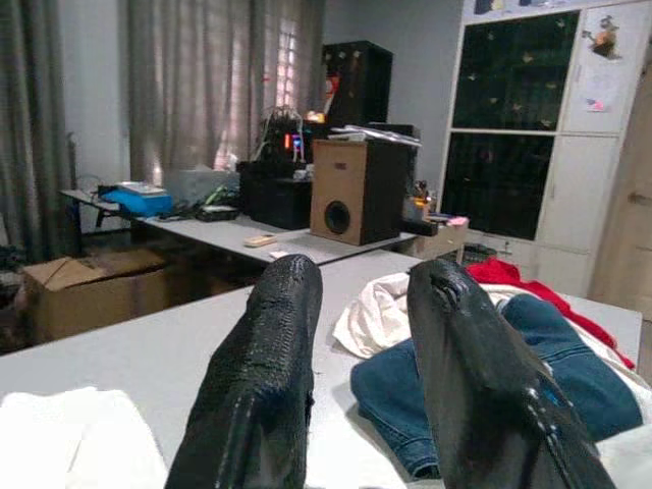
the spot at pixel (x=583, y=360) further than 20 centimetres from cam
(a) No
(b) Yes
(b) Yes
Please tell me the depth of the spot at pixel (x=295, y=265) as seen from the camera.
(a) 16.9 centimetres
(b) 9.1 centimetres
(b) 9.1 centimetres
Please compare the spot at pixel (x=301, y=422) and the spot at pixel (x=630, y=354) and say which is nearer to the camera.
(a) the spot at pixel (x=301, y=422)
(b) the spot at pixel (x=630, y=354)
(a) the spot at pixel (x=301, y=422)
